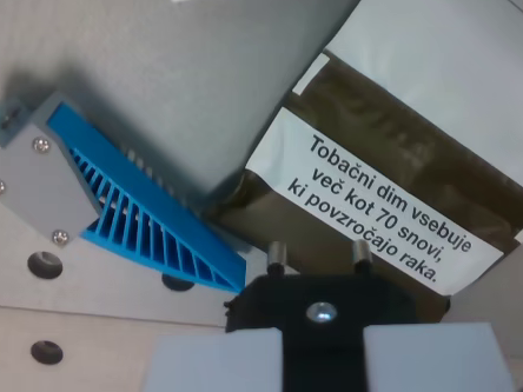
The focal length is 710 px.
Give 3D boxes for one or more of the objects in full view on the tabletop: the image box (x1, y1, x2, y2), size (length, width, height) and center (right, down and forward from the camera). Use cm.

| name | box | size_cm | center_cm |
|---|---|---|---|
| blue plastic tool | [47, 104, 246, 292] | [11.9, 3.3, 3.4] | [-6.0, 0.6, 35.4] |

